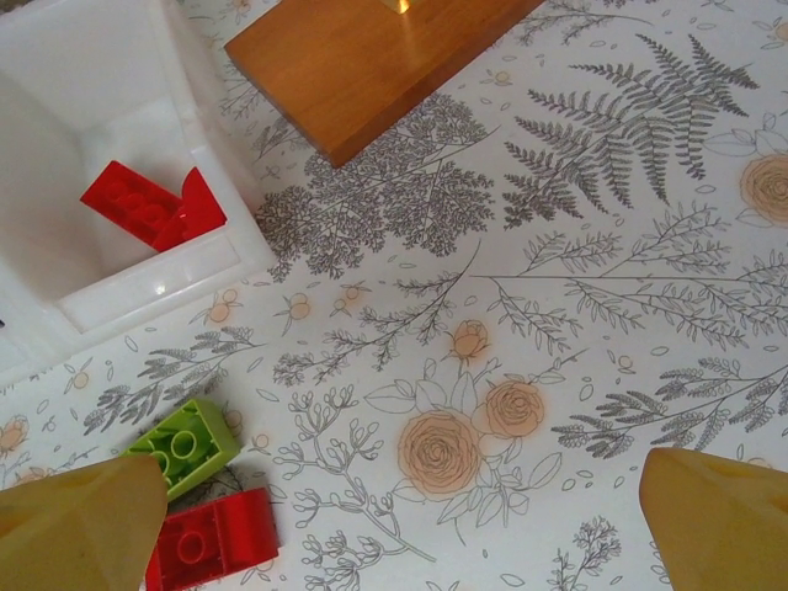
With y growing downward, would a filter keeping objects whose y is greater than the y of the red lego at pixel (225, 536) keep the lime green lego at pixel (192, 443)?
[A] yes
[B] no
[B]
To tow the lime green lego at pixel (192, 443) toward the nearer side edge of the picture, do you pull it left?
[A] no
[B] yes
[B]
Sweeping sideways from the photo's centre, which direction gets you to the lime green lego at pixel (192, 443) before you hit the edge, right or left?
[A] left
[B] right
[A]
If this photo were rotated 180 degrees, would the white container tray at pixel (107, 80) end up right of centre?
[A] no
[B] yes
[B]
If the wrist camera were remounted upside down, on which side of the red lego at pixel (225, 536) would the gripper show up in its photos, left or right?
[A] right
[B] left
[B]
